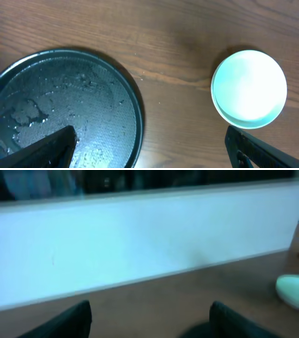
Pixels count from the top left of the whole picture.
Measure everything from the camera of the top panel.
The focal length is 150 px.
**Quick one: depth of the plates @ column 249, row 88? (in centimetres)**
38.2 centimetres

**Quick one: depth of point column 143, row 44? (in centimetres)**
37.9 centimetres

**Quick one: depth of point column 149, row 23? (in centimetres)**
38.5 centimetres

**Quick one: depth of point column 24, row 142? (in centimetres)**
34.0 centimetres

**Quick one: depth of point column 79, row 79? (in centimetres)**
35.8 centimetres

**Quick one: depth of point column 121, row 93? (in centimetres)**
36.1 centimetres

**What distance is point column 102, row 8 from the camera at? (in centimetres)**
37.9 centimetres

